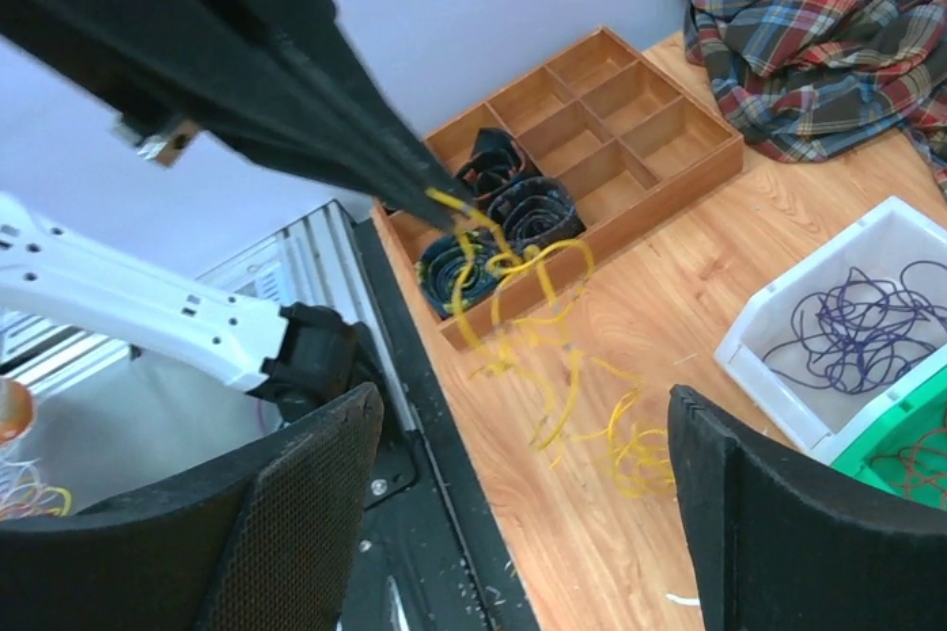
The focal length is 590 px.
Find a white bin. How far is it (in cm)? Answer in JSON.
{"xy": [891, 238], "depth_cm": 45.7}
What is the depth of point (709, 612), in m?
0.12
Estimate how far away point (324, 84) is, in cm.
15.0
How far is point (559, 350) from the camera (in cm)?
55.9
